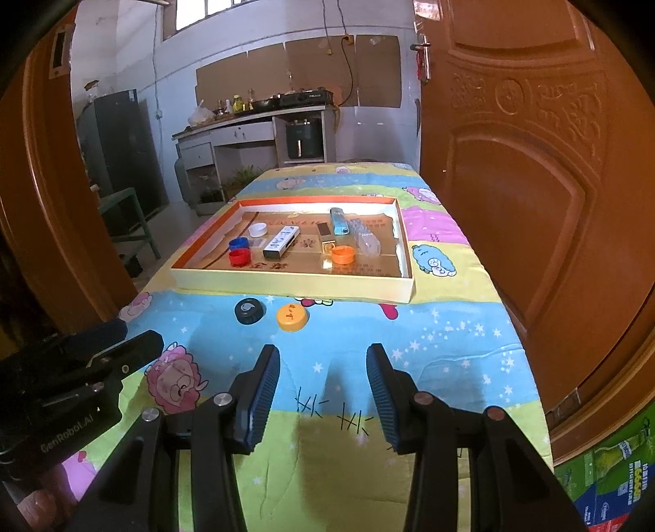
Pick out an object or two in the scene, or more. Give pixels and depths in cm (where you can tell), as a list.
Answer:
- green carton [614, 470]
- yellow cap [292, 317]: 24.3 cm
- shallow cardboard tray [292, 284]: 26.6 cm
- black cap [249, 311]: 25.2 cm

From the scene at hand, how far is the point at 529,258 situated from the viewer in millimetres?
423

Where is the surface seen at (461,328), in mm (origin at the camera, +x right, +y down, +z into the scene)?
(139, 44, 227)

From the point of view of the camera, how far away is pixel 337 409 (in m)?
0.179

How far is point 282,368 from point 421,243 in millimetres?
267

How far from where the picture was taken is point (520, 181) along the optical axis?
1.290 ft

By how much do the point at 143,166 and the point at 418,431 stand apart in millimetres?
3112

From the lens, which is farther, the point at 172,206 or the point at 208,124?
the point at 172,206

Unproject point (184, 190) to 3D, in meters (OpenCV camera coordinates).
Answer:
(-1.317, -0.891, 1.966)

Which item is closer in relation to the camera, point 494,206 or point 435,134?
point 494,206

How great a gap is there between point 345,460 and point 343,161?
2029mm

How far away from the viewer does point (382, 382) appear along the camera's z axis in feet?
0.293

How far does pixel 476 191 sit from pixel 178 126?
2.702 m

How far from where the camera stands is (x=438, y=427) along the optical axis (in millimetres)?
61

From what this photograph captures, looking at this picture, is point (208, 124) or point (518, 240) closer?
point (518, 240)

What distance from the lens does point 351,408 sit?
0.585 feet

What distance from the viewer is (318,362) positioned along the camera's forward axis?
214 millimetres

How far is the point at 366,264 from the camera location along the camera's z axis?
30.9 cm
